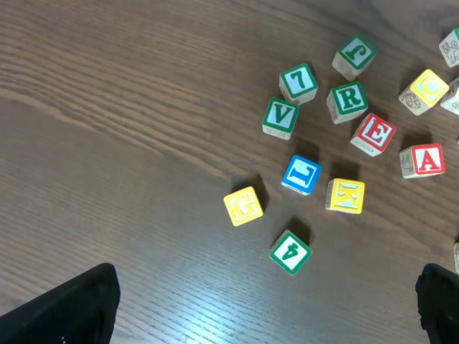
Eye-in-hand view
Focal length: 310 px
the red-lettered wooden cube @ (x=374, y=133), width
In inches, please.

1.3 inches

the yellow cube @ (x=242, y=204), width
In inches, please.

1.2 inches

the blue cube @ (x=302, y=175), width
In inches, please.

1.2 inches

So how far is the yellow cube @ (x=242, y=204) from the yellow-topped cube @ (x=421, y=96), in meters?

0.206 meters

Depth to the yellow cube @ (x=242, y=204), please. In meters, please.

0.295 meters

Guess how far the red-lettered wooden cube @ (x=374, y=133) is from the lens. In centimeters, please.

30.2 centimeters

